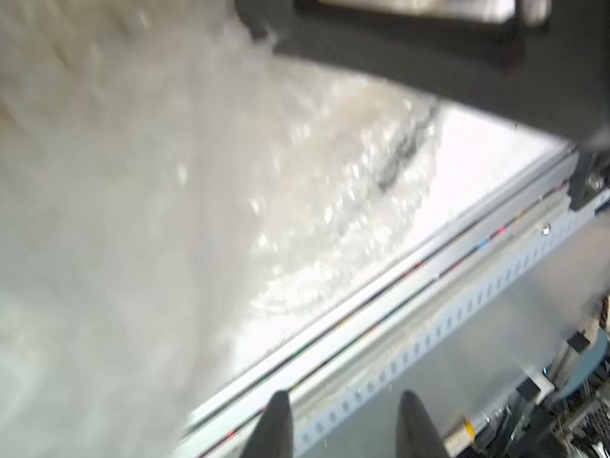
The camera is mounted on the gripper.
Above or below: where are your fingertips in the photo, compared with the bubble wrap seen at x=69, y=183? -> Below.
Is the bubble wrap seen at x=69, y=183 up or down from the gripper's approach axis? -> Up.
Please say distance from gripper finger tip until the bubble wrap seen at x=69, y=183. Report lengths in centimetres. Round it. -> 9 centimeters.
